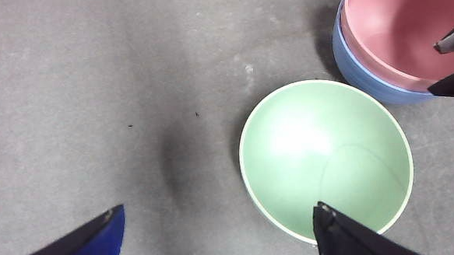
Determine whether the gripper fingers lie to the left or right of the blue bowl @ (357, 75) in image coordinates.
left
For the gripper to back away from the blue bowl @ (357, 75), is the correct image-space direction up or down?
down
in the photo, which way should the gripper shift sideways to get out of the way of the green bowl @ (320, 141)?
left
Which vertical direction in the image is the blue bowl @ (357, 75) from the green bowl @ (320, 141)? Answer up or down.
up
